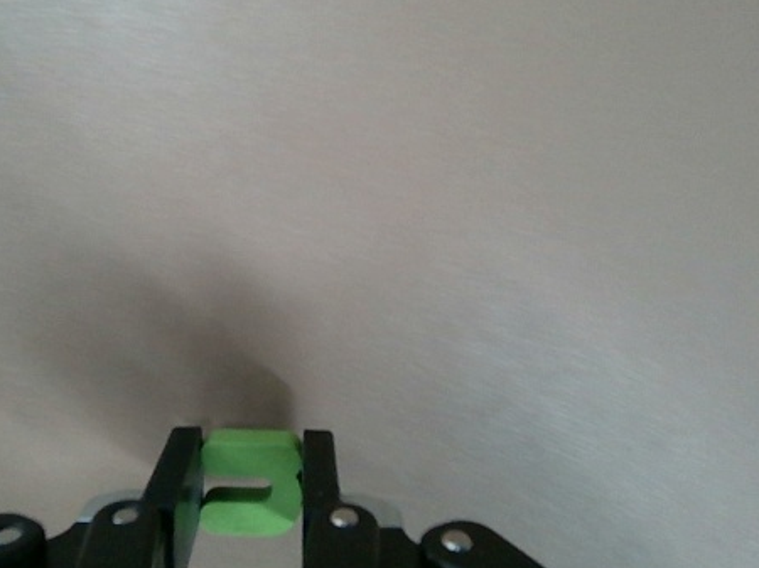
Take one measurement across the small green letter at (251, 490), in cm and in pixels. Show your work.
Actual size ~ 2.4 cm
Edges: (251, 430), (251, 535)
Size in pixels = 535 - 430 = 105 px
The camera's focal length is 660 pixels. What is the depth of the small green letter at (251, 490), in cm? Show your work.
Depth = focal length * actual size / size in pixels = 660 * 2.4 / 105 = 15.1 cm
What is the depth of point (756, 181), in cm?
17.2
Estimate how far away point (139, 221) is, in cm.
16.2
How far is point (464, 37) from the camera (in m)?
0.163
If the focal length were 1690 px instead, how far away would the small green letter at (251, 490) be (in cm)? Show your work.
Depth = focal length * actual size / size in pixels = 1690 * 2.4 / 105 = 38.6 cm
